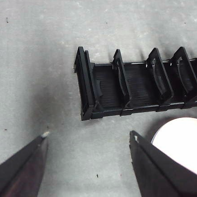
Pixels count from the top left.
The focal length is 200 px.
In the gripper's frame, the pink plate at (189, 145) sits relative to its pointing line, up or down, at 18.4 centimetres down.
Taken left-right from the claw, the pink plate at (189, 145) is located 20.4 centimetres to the right.
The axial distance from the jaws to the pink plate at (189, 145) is 24.8 centimetres.
